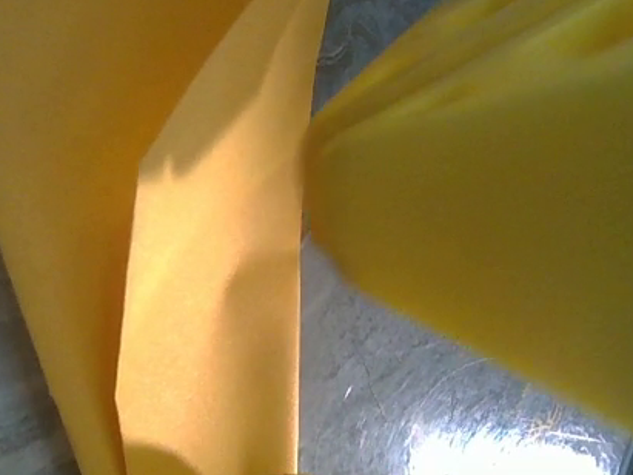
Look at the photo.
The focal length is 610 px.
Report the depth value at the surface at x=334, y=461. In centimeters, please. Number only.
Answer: 11.1
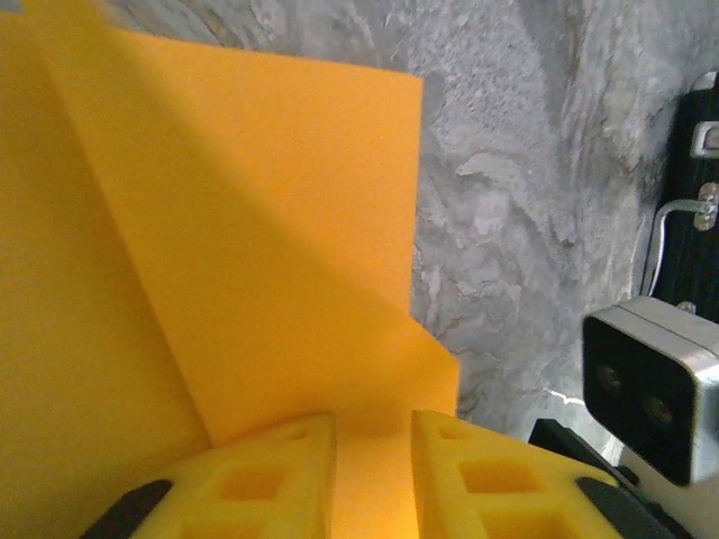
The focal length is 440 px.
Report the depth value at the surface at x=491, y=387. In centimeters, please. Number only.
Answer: 17.5
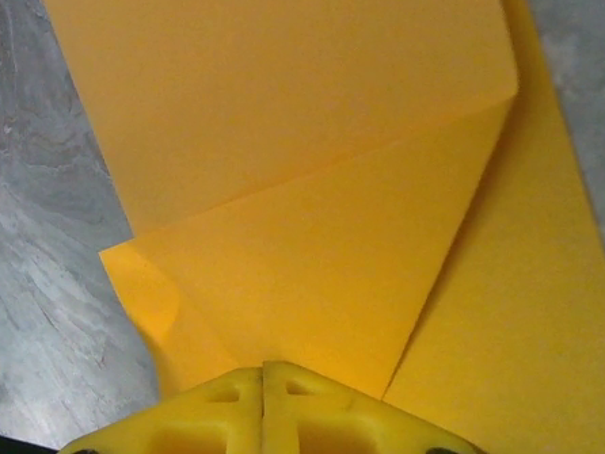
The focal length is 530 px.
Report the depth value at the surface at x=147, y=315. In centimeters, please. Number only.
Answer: 12.8
